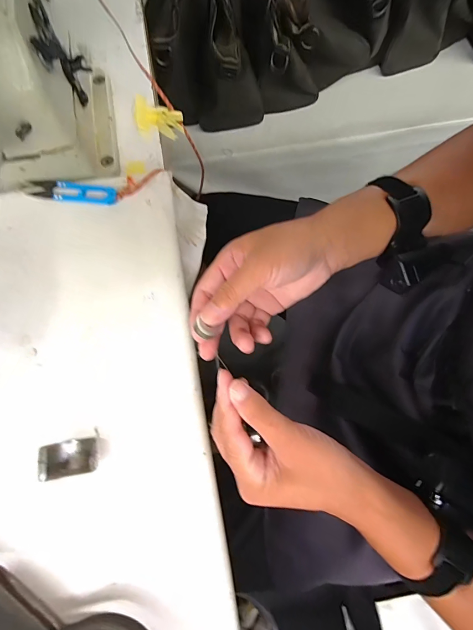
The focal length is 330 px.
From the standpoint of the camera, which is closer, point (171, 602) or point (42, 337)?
point (171, 602)

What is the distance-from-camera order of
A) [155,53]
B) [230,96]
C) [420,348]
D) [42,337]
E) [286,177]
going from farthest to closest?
[286,177], [230,96], [155,53], [420,348], [42,337]

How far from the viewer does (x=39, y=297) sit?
1.087ft

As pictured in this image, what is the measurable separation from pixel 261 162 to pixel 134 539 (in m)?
0.642

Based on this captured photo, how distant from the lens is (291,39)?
50.1cm

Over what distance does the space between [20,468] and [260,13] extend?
2.240ft

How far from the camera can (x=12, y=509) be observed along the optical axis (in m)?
0.291

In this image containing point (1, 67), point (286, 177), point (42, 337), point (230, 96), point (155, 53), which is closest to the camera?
point (1, 67)

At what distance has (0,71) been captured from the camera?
252mm

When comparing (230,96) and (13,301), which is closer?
(13,301)

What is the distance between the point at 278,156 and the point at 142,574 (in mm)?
674

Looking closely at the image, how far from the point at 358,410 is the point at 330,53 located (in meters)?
0.591

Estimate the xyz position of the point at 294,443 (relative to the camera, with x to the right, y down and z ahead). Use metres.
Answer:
(0.043, 0.095, 0.241)

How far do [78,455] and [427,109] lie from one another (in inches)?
33.61

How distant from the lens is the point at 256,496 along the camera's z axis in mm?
245

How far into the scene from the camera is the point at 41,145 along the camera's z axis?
1.030 feet

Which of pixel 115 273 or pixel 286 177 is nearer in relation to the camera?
pixel 115 273

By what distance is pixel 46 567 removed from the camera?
0.905 ft

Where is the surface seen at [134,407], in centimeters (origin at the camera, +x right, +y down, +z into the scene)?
(-9.7, 8.8, 30.9)

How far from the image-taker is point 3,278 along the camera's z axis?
0.332 metres

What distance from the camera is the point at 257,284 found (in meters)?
0.262

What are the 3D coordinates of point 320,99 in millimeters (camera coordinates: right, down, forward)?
(169, -430, 649)

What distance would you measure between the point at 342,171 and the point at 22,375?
709mm
